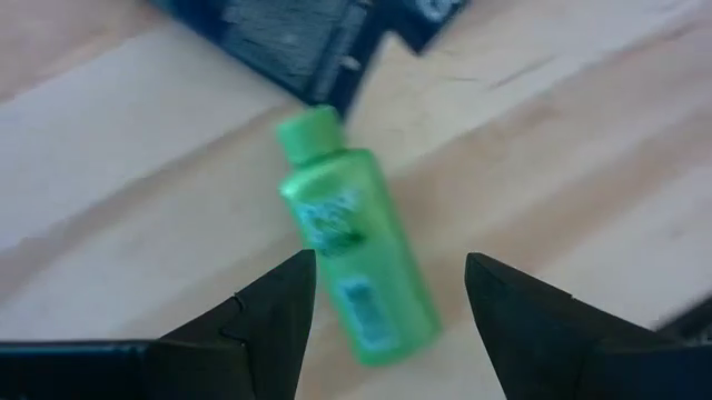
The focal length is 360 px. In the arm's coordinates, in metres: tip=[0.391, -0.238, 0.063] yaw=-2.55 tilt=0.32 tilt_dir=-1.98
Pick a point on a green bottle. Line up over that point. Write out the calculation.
Green bottle: pixel (355, 272)
Where the gripper would land: (374, 249)
Gap right in the picture ≈ -0.006 m
Gap up in the picture ≈ -0.008 m
Picture right, in the arm's axes = (cos(yaw), sin(yaw)) = (cos(-2.55), sin(-2.55)) = (-0.830, -0.558)
Picture up, in the arm's axes = (-sin(yaw), cos(yaw)) = (0.558, -0.830)
Move = gap right * picture right + gap up * picture up = -0.006 * (-0.830, -0.558) + (-0.008) * (0.558, -0.830) = (0.001, 0.010) m
Goal = tip + move = (0.391, -0.238) + (0.001, 0.010) = (0.392, -0.228) m
Distance to move = sqrt(0.001^2 + 0.010^2) = 0.010 m
Lined up before the move (within 0.02 m)? 0.010 < 0.02, so yes
